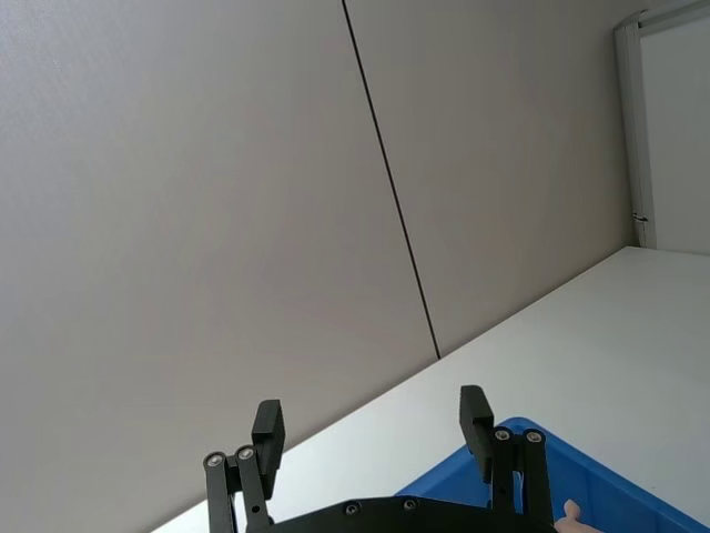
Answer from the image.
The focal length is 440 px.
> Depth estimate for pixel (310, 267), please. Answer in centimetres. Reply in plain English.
I'd estimate 50.6 cm.
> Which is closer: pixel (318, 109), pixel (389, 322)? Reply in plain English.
I'd say pixel (318, 109).
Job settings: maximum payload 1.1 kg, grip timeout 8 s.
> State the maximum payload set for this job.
1.1 kg
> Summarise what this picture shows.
A black two-fingered gripper is held over a white table with a blue plastic bin, partly in view, that has a small skin-coloured object in it, beside a grey wall.
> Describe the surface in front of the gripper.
It is a plain white tabletop next to a light grey panelled wall.
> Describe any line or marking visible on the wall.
A thin dark seam runs down the wall at a slant between two plain panels.
